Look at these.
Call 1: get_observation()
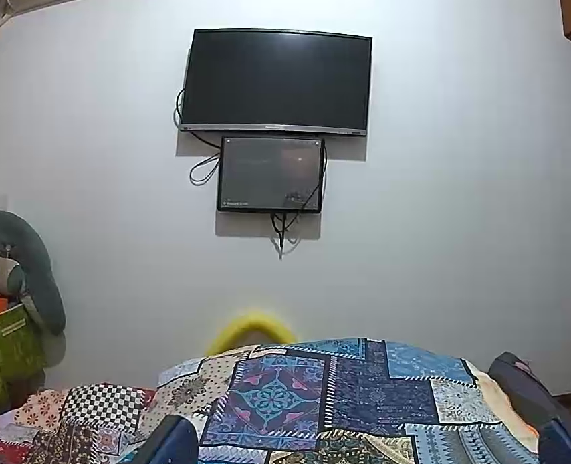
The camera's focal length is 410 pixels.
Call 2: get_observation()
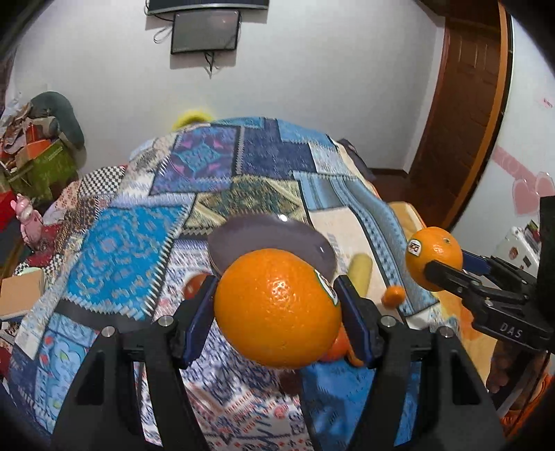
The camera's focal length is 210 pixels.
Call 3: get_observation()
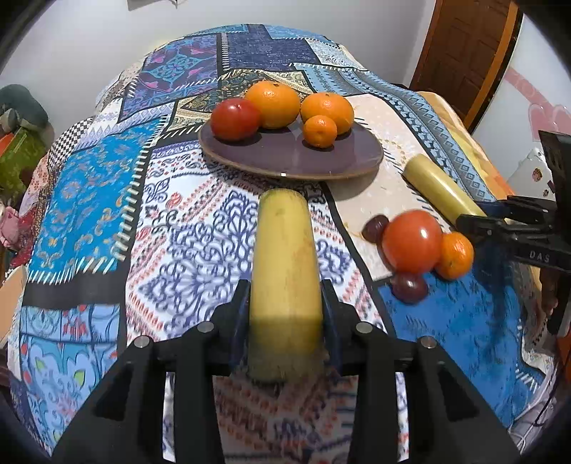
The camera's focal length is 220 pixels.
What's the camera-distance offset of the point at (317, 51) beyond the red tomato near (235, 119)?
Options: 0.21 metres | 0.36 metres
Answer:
0.21 metres
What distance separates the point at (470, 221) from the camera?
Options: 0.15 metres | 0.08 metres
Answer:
0.15 metres
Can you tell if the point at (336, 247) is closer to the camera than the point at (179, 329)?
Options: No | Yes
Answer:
No
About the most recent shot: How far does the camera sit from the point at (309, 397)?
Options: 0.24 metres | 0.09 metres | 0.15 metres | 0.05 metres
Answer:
0.09 metres
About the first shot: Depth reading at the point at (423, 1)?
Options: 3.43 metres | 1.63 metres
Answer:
1.63 metres
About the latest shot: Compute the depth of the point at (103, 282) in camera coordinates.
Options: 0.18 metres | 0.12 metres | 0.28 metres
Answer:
0.12 metres
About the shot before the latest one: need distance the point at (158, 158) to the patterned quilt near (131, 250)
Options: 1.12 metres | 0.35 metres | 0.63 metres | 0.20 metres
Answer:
0.35 metres
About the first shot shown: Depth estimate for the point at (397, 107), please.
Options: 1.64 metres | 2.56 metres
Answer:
1.64 metres
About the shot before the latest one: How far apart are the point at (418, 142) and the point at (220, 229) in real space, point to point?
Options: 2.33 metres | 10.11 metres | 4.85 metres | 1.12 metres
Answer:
2.33 metres
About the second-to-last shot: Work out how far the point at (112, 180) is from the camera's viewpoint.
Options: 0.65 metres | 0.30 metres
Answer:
0.65 metres
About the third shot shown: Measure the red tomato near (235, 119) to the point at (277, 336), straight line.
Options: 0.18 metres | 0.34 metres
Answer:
0.18 metres
